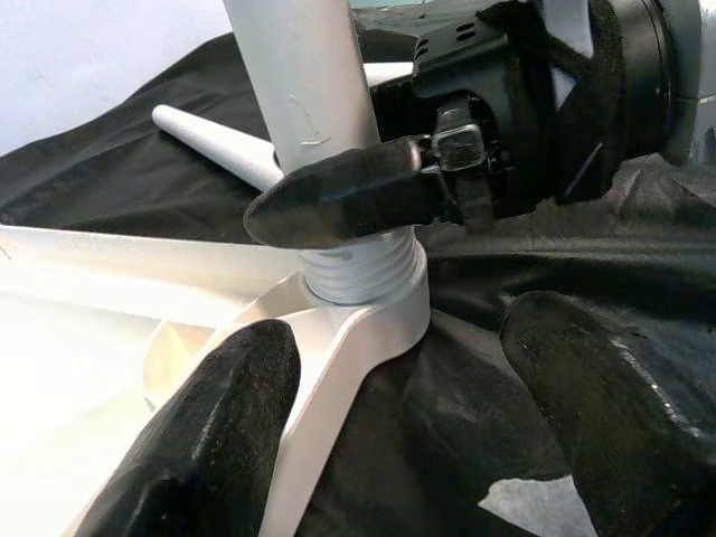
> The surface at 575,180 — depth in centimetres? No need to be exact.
The distance between the lens and the surface at 575,180 is 12 cm.
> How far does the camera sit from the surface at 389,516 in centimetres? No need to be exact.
In camera coordinates, the surface at 389,516 has a depth of 15 cm.
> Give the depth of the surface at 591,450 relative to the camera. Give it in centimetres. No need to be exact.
The depth of the surface at 591,450 is 7 cm.
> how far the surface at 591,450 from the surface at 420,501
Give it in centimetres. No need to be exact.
The 3D distance between the surface at 591,450 and the surface at 420,501 comes to 10 cm.
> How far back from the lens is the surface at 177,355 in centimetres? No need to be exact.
Along the camera's viewing axis, the surface at 177,355 is 18 cm out.
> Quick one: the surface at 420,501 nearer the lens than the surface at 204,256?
yes
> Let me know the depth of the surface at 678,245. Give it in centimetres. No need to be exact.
From the lens, the surface at 678,245 is about 21 cm away.
